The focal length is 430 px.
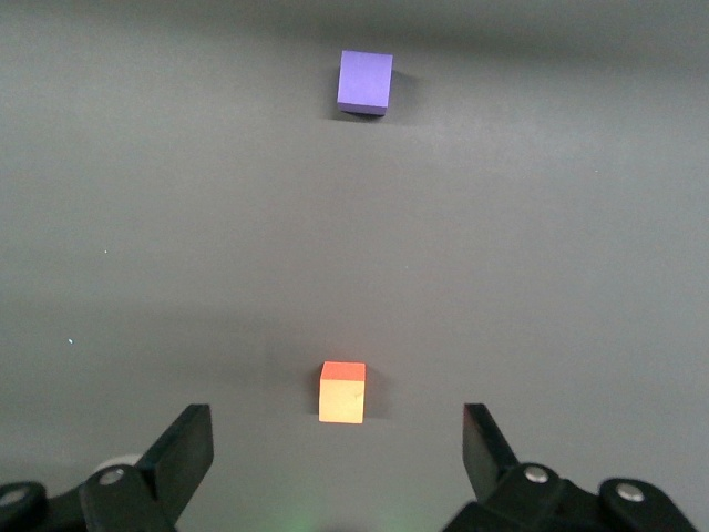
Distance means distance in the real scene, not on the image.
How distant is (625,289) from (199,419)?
637 millimetres

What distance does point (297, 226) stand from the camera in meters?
0.601

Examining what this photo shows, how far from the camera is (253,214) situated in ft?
1.966

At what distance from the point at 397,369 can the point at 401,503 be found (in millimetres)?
227

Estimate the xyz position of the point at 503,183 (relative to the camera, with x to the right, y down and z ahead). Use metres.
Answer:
(0.200, -0.115, 0.585)

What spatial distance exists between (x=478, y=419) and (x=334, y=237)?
0.482 m

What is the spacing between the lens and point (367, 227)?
0.599 meters

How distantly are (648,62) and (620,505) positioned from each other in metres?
0.647

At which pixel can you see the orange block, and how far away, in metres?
[342, 391], 0.579 metres

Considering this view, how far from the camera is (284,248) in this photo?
23.89 inches

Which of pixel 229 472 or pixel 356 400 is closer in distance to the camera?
pixel 356 400

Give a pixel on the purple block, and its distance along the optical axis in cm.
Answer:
(366, 82), 51.5 cm

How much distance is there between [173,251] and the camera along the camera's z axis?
0.611m

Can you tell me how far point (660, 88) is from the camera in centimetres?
55.8

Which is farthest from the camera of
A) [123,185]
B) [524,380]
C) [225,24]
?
[524,380]

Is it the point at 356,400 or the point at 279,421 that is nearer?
the point at 356,400

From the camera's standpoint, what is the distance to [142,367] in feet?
2.111

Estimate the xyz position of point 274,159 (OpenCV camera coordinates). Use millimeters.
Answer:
(-114, -148, 585)

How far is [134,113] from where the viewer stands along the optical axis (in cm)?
57.8
